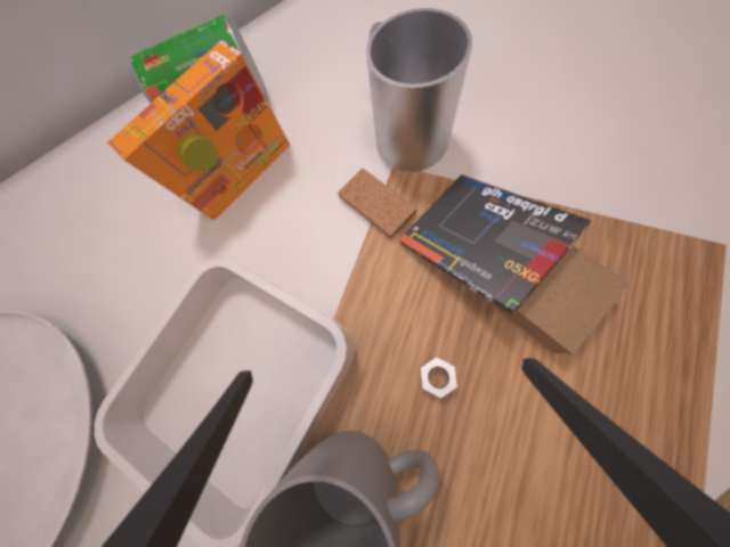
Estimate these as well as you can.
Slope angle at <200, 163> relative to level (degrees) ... 90
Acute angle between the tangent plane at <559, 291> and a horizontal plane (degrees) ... 0
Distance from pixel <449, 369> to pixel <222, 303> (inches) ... 8.4
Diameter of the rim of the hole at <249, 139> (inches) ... 1.2
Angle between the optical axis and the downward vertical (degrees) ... 17
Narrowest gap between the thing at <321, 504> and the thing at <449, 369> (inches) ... 1.5
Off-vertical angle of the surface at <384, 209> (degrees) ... 90
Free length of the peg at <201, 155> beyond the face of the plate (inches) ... 0.4
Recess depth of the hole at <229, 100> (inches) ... 0.2
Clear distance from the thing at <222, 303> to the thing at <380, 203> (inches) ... 3.6
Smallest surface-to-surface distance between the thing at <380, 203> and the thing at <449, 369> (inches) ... 4.4
